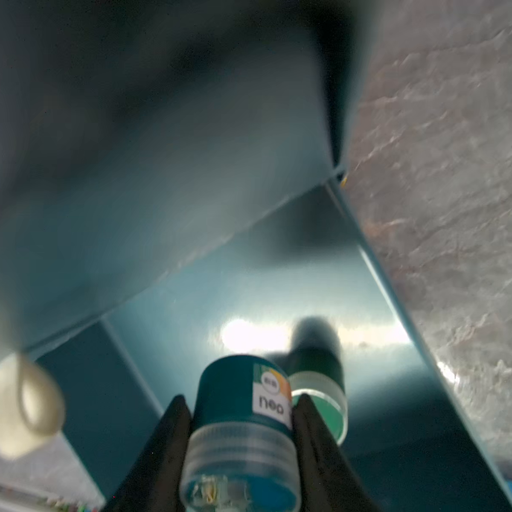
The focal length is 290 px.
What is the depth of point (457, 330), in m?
0.203
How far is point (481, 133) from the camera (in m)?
0.184
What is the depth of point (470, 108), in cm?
18.4
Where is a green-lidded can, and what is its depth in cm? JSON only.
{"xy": [241, 473], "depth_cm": 6.3}
